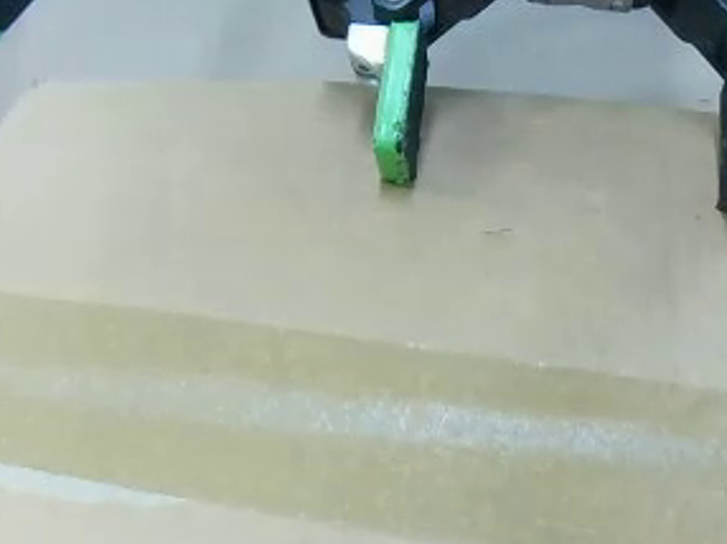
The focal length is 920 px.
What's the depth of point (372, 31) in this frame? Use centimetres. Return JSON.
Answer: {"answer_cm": 23.8}
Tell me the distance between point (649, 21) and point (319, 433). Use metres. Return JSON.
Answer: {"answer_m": 0.392}
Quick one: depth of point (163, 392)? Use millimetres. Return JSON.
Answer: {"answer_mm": 184}
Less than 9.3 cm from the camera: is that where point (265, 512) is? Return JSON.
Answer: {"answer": false}
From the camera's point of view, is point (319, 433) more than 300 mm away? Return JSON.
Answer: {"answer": false}
